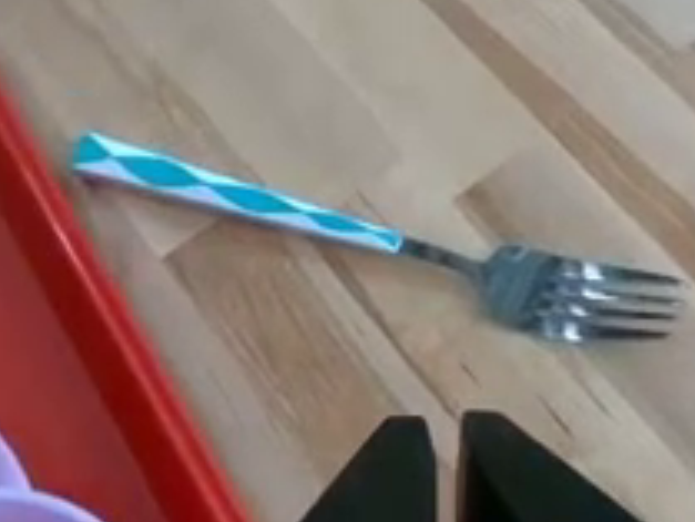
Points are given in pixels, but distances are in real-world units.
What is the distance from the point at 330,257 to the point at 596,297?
8.8 centimetres

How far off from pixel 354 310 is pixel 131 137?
4.17 inches

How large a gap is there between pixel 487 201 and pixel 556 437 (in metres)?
0.08

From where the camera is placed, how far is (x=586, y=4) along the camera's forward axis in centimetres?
39.6

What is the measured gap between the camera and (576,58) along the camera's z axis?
38.7cm

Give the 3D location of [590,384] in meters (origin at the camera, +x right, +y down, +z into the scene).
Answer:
(0.076, 0.039, 0.338)

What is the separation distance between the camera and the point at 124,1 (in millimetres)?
414

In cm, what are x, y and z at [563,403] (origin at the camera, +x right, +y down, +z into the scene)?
(6.7, 4.5, 33.6)

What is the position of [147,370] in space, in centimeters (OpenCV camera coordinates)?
(-6.1, 3.4, 33.1)

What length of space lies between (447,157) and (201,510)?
0.480 feet

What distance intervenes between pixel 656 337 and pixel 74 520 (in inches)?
7.55

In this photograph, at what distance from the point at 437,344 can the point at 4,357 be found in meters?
0.14

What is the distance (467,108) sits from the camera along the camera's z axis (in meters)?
0.38

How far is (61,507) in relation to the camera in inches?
9.47

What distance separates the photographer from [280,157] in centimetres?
38.0

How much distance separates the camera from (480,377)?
1.121 feet

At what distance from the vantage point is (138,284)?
364 mm

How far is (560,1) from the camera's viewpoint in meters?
0.40
